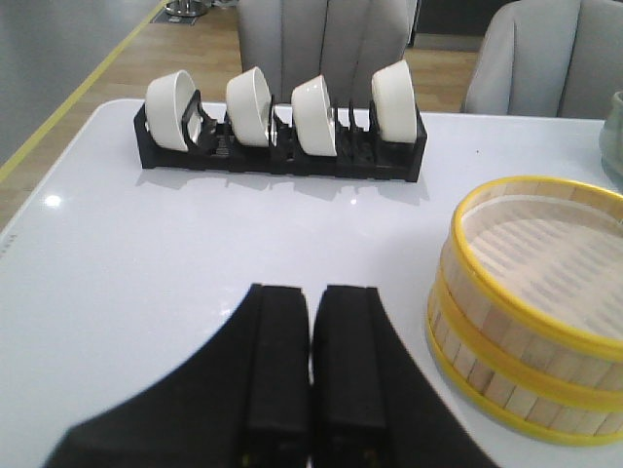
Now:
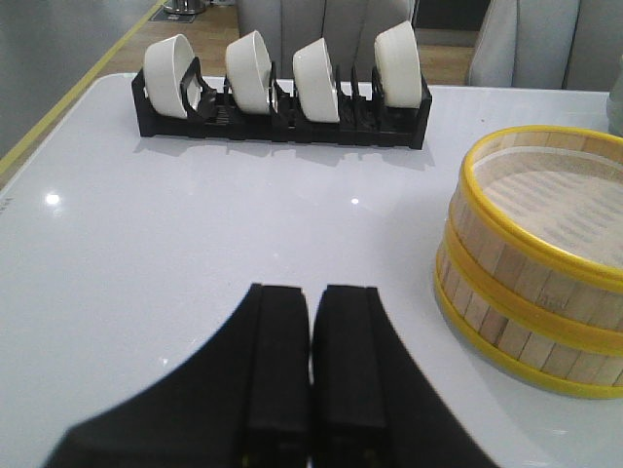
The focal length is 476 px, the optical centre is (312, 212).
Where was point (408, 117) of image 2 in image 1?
[404, 149]
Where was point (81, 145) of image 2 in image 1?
[84, 177]
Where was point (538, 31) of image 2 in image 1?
[534, 56]
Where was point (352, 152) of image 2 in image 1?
[349, 185]
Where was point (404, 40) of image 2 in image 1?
[400, 79]
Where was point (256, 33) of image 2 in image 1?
[256, 70]
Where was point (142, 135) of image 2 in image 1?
[144, 166]
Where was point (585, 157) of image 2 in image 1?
[573, 205]
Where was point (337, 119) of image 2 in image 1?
[334, 153]
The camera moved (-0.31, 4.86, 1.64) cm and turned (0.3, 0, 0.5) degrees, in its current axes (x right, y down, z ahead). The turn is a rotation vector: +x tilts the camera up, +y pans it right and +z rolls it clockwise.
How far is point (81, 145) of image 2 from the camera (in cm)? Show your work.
In image 1: (84, 177)
Lens distortion: small
Without the rotation = (84, 177) rotated by (-0.3, 0, -0.5) degrees = (84, 181)
Disparity in y = 181 - 145 = 36 px
Pixels from centre = 181 - 212 = -31 px
Depth = (focal length × move down - pixels from centre × move ahead) / disparity = (476 × 4.86 - (-31) × 1.64) / 36 = (2313.36 - (-50.84)) / 36 = 2364.2 / 36 = 65.7 cm
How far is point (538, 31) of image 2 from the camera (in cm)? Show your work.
In image 1: (534, 56)
Lens distortion: small
Without the rotation = (534, 56) rotated by (-0.3, 0, -0.5) degrees = (532, 57)
Disparity in y = 57 - 31 = 26 px
Pixels from centre = 57 - 212 = -155 px
Depth = (focal length × move down - pixels from centre × move ahead) / disparity = (476 × 4.86 - (-155) × 1.64) / 26 = (2313.36 - (-254.2)) / 26 = 2567.56 / 26 = 98.8 cm
